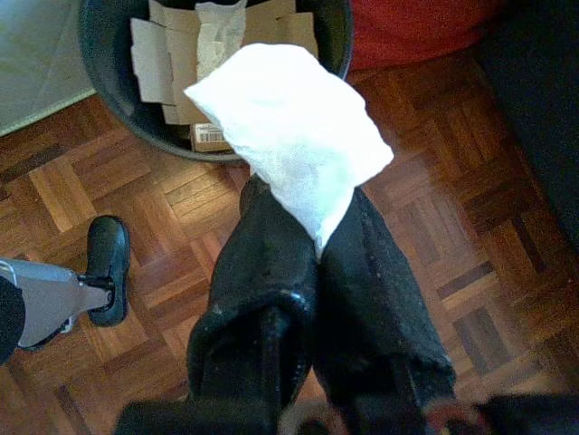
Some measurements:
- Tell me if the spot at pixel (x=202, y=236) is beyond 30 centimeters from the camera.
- yes
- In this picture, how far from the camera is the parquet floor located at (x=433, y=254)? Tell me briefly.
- 70.3 centimeters, roughly.
